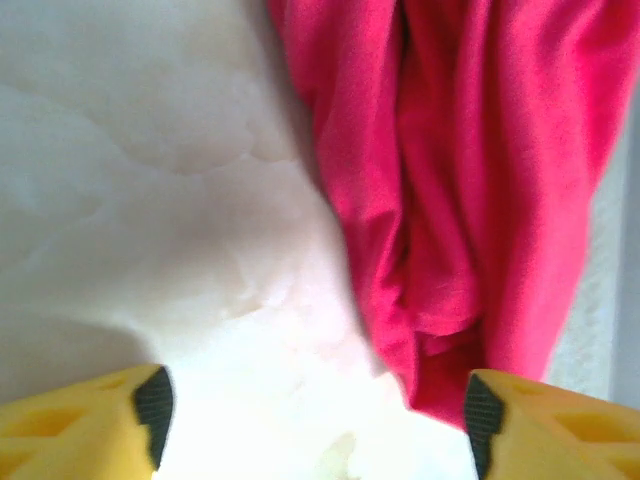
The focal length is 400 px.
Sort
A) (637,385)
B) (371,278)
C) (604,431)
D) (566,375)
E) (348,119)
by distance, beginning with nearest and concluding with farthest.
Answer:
(604,431), (348,119), (371,278), (566,375), (637,385)

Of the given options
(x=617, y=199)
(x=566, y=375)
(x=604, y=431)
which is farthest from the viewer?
(x=617, y=199)

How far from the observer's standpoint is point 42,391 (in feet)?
0.26

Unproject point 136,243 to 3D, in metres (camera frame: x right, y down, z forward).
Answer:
(-0.041, 0.000, 0.091)

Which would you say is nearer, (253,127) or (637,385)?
(253,127)

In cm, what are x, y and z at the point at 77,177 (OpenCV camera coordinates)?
(-5.0, -1.4, 8.2)

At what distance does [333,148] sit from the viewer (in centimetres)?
11.4

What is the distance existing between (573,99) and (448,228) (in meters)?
0.05

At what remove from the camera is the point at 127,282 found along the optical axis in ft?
0.30

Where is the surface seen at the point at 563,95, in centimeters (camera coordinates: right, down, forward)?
(6.3, -3.7, 9.8)

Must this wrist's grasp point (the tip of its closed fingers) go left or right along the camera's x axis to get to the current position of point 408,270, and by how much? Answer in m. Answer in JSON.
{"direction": "right", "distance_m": 0.032}

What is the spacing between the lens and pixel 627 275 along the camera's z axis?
586 mm

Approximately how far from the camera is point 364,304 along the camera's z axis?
138mm

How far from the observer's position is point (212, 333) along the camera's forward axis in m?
0.11

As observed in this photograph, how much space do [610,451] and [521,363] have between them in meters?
0.07

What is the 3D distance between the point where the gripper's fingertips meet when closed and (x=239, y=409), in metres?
0.03

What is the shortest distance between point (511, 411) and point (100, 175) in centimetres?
9.5

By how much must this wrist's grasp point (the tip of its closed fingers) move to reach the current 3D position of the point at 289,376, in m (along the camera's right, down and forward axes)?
(-0.009, 0.009, 0.034)

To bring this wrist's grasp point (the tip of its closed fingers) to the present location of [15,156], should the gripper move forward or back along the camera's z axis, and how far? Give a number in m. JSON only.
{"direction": "back", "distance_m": 0.019}

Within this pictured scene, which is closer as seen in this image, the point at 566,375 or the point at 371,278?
the point at 371,278

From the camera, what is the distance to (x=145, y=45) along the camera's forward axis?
0.293ft

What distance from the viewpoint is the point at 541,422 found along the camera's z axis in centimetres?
6.7

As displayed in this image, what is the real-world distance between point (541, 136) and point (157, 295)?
104mm

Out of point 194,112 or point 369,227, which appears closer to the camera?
point 194,112

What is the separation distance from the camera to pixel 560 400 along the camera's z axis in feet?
0.24

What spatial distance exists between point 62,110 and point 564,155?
0.12 metres
